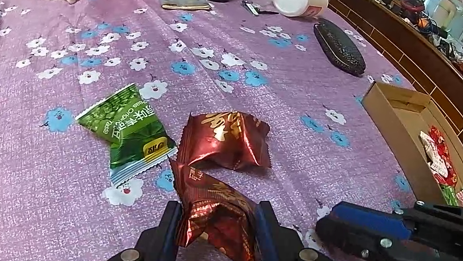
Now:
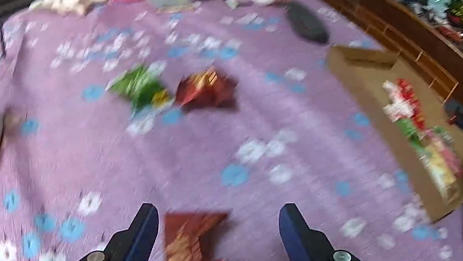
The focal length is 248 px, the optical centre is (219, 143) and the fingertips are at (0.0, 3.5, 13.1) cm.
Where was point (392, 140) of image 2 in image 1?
[436, 212]
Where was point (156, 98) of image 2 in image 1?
[149, 146]
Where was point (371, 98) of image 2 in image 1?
[416, 154]
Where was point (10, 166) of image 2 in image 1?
out of view
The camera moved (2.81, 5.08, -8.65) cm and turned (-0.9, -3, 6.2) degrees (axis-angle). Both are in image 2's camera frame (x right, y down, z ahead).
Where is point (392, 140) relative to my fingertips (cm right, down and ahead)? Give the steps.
In image 1: (436, 212)
Lens distortion: too large to triangulate
Depth ≈ 25.5 cm
Right of the camera ≈ 21.8 cm
Down from the camera ≈ -0.3 cm
Offset = (right, down, depth) - fingertips = (21.8, -0.3, 25.5) - (0.0, 3.5, 13.1) = (21.8, -3.8, 12.4) cm
Would the fingertips close on that exact spot? no
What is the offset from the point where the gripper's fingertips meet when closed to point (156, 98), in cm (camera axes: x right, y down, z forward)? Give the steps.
In image 1: (149, 146)
Lens distortion: small
Without the rotation = (149, 146) rotated by (0.9, 3, -6.2) degrees = (163, 149)
Disparity in y = 149 - 98 = 51 px
Pixels from centre = 149 - 143 = 6 px
Depth = (focal length * move down - pixels from centre * move ahead) / disparity = (248 * 5.08 - 6 * (-8.65)) / 51 = (1259.84 - (-51.9)) / 51 = 1311.74 / 51 = 25.7 cm
Right of the camera ≈ -6.7 cm
Down from the camera ≈ -4.8 cm
Offset = (right, down, depth) - fingertips = (-6.7, -4.8, 25.7) - (0.0, 3.5, 13.1) = (-6.7, -8.3, 12.6) cm
Would the fingertips close on that exact spot? no
